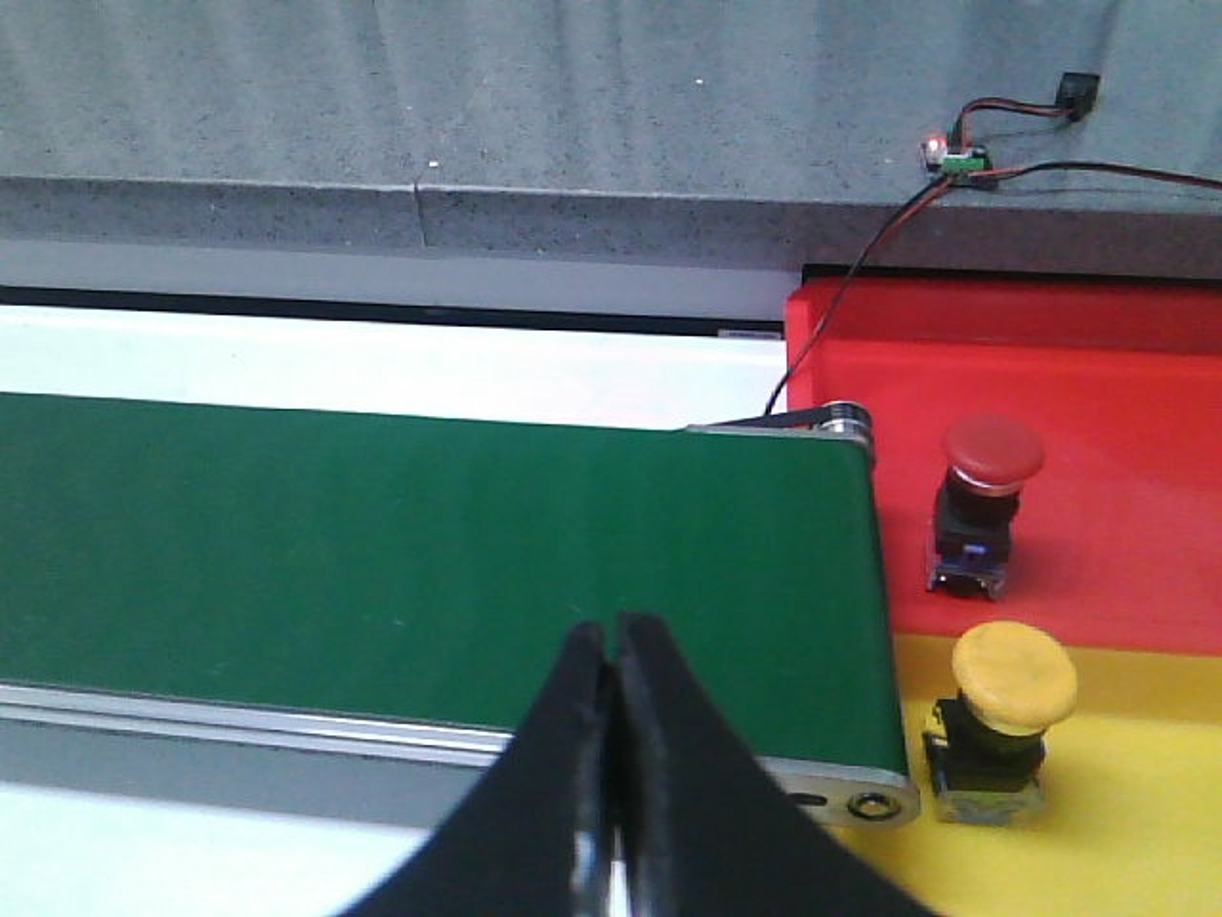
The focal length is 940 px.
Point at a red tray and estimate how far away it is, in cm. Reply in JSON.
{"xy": [1110, 367], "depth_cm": 53.3}
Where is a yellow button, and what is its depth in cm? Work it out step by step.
Position in the image: (1016, 677)
Edges: (990, 624), (1043, 730)
Apparent size = sqrt((1043 - 990)^2 + (730 - 624)^2) = 119 px
Real size ≈ 3.6 cm
Distance from the camera = focal length * real size / apparent size = 940 * 3.6 / 119 = 28.4 cm
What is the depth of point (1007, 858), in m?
0.332
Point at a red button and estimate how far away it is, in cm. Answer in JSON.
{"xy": [995, 449], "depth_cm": 37.5}
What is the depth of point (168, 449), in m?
0.405
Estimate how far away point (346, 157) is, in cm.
55.9
